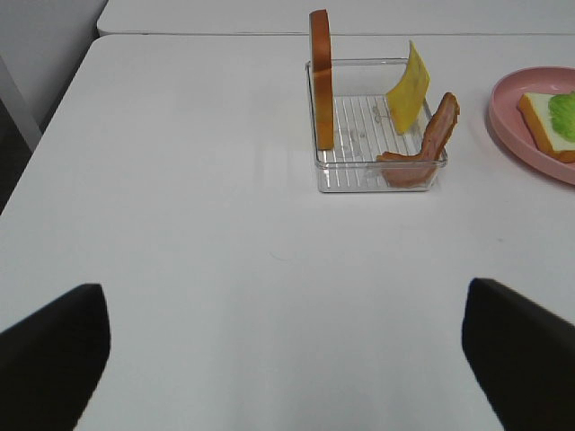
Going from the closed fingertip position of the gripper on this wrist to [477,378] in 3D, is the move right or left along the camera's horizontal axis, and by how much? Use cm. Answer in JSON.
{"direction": "right", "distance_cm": 4.9}

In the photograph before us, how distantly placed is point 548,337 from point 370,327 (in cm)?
30.0

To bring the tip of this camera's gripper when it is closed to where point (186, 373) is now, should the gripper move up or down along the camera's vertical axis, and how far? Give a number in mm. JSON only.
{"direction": "down", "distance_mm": 108}

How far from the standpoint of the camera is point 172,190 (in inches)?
18.72

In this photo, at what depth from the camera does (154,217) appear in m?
0.45

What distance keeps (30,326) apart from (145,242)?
0.35 metres

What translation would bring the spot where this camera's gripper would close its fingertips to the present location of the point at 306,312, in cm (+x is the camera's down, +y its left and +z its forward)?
(6.9, -1.8, 26.4)

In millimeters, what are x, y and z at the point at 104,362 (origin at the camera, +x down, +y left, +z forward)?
(44, 48, 119)

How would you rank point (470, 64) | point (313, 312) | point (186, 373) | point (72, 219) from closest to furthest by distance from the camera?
1. point (186, 373)
2. point (313, 312)
3. point (72, 219)
4. point (470, 64)

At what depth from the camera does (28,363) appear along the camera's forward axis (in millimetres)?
86

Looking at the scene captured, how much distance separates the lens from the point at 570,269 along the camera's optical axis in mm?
417

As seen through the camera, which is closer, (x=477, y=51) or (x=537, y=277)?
(x=537, y=277)

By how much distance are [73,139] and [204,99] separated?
0.544 feet

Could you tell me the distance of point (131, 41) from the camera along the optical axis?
0.67 m

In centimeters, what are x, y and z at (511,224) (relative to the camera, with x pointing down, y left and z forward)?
(2.9, -22.8, 45.2)

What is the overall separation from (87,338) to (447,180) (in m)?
0.45

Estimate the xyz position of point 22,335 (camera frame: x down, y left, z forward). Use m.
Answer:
(0.028, 0.052, 0.089)

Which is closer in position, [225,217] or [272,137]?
[225,217]

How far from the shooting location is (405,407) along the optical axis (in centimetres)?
33.4

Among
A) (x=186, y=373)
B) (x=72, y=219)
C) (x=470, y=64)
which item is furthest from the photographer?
(x=470, y=64)

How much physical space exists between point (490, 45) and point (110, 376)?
66.6cm

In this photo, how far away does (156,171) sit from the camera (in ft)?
1.62

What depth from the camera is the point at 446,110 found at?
1.459 ft

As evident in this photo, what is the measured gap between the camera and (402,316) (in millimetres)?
383

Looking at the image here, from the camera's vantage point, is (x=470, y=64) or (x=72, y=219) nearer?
(x=72, y=219)

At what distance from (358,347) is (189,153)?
28.7 centimetres

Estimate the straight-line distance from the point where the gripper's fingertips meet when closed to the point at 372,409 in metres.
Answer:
0.26
